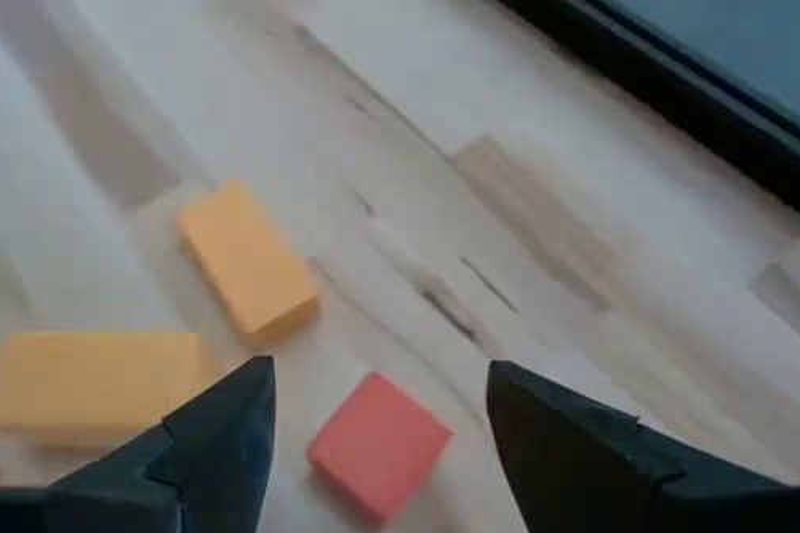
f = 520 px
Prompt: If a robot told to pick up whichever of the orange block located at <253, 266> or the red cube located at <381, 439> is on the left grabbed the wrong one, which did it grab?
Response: the red cube

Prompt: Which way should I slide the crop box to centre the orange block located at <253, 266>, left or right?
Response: left

